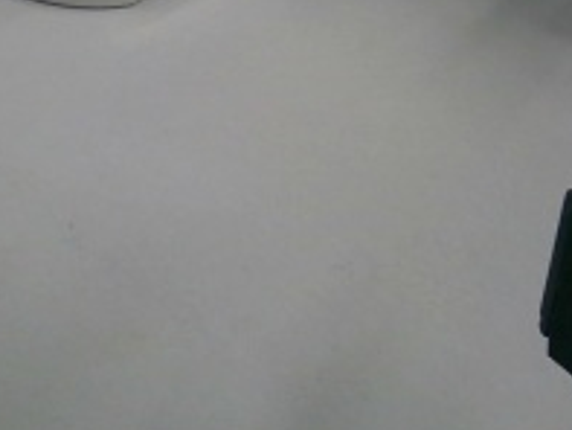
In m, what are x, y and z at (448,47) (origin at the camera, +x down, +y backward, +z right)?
(-0.074, -0.290, 0.071)

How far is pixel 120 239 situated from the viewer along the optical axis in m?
0.175

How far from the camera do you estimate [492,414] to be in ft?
0.567

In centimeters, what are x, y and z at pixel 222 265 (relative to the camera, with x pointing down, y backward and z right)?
(1.4, -17.9, -1.9)

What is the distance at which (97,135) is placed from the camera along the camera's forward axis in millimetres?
199

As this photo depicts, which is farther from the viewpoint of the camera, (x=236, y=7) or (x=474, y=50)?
(x=474, y=50)

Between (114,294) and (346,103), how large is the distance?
0.403 ft

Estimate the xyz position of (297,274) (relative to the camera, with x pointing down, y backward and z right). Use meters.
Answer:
(0.017, -0.185, 0.002)

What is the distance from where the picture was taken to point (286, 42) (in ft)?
0.858

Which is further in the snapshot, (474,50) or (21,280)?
(474,50)

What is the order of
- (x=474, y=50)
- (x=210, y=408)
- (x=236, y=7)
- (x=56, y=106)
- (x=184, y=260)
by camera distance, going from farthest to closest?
(x=474, y=50)
(x=236, y=7)
(x=56, y=106)
(x=184, y=260)
(x=210, y=408)

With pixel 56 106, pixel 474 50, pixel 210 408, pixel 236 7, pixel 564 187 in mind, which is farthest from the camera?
pixel 474 50

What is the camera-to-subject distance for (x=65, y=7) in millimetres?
240

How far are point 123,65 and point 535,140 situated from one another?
160mm

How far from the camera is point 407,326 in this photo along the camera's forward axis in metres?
0.183

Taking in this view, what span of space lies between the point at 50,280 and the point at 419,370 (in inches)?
3.91

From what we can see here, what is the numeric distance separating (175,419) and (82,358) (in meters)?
0.027

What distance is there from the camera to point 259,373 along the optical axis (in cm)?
16.1

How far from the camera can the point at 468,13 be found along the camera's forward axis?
1.034 ft

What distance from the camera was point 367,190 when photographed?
0.215 m

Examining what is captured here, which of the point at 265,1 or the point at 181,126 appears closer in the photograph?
the point at 181,126

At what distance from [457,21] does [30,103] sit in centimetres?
20.3
